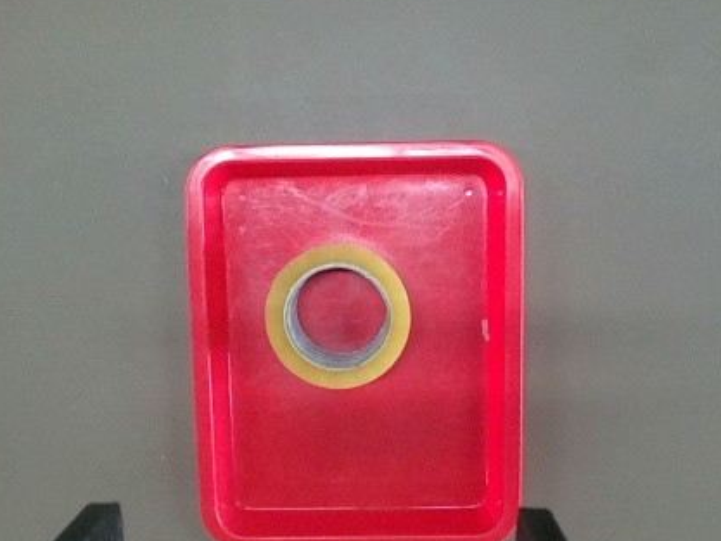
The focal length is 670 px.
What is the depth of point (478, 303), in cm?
56.0
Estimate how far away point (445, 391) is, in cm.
56.9
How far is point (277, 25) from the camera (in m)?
0.541
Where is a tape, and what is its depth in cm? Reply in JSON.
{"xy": [325, 369], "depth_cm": 52.7}
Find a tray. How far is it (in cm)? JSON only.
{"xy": [395, 455], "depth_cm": 57.5}
